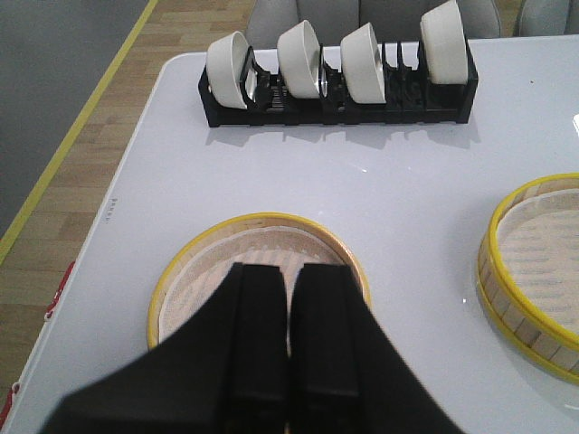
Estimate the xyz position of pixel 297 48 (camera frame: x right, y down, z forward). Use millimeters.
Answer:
(10, -213, 637)

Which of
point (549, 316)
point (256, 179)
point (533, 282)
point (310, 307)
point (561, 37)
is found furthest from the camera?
point (561, 37)

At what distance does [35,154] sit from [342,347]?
198.8cm

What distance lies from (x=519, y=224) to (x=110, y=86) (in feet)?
7.10

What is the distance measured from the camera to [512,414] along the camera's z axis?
407 mm

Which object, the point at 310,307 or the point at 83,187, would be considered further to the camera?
the point at 83,187

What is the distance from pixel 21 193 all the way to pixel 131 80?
32.84 inches

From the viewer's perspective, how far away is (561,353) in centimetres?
39.9

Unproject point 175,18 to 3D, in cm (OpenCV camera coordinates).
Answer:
(-67.6, -105.6, 264.4)

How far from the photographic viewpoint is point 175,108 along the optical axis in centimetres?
75.4

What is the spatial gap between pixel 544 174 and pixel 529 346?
0.26 meters

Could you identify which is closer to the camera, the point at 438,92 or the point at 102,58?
the point at 438,92

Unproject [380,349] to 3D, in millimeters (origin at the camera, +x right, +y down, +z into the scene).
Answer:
(17, 28, 83)

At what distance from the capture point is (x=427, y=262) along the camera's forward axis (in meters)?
0.52

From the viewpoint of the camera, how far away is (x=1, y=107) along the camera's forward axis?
1617mm

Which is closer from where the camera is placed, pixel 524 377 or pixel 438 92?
pixel 524 377

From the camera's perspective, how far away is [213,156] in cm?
67.0

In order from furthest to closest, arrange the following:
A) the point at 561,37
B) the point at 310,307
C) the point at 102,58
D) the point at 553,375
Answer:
the point at 102,58 → the point at 561,37 → the point at 553,375 → the point at 310,307

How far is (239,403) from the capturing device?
0.232ft

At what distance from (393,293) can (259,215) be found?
17.4 cm

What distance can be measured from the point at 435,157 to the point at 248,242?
0.29 m

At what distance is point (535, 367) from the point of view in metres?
0.43

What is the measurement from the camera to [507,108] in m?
0.68
